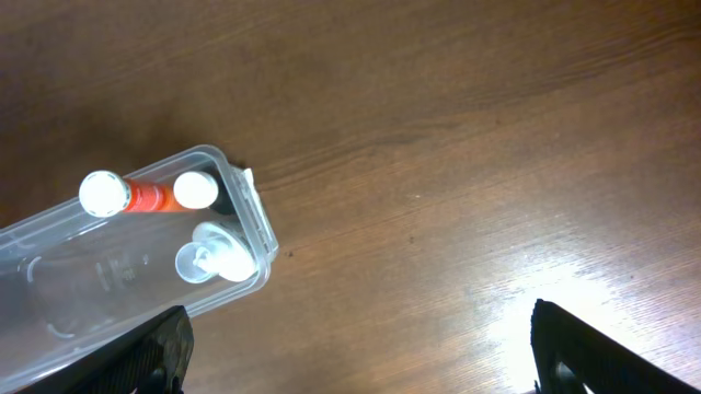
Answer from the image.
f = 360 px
1. Is the distance from the camera to pixel (x=183, y=367) smaller than the distance from the camera to pixel (x=110, y=199)?
yes
2. What depth does the camera see pixel (x=617, y=128) at? Round it. Spell it out.
thirty-eight centimetres
3. How far is pixel (x=183, y=367) located from pixel (x=108, y=149)? Round it. Spell it out.
forty centimetres
